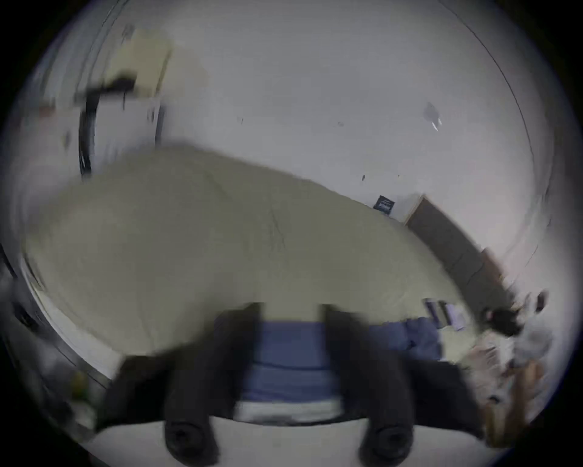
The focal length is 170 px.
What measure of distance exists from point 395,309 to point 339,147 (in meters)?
1.049

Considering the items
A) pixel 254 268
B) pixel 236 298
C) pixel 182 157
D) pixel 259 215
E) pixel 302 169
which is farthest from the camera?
pixel 302 169

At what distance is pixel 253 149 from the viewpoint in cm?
106.9

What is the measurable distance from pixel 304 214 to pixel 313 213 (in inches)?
2.48

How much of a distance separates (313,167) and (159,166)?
953 millimetres

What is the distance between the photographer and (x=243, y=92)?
0.841 metres

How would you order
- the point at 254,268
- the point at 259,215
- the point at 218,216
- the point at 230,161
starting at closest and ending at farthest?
the point at 254,268 → the point at 218,216 → the point at 259,215 → the point at 230,161

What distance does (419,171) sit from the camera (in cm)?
114.1

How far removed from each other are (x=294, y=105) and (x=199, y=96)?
2.201 ft

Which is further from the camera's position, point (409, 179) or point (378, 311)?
point (409, 179)

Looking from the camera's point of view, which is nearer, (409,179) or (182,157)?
(182,157)

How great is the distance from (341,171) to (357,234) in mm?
644

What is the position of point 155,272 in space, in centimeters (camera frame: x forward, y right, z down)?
(25.3, -25.7, 7.3)

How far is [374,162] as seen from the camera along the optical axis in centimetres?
112.7

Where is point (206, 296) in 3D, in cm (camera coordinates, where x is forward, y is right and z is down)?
(26.9, -15.2, 11.1)

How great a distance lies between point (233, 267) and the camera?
34.5 cm

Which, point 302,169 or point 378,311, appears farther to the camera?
point 302,169

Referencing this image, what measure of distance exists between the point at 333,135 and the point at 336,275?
98.1 cm

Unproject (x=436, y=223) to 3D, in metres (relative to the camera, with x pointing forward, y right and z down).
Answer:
(1.005, 1.099, -0.078)

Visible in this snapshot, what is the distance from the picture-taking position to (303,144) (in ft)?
3.482

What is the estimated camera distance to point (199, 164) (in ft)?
2.265

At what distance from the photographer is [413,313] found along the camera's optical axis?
1.502ft

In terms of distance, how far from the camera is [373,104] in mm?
875
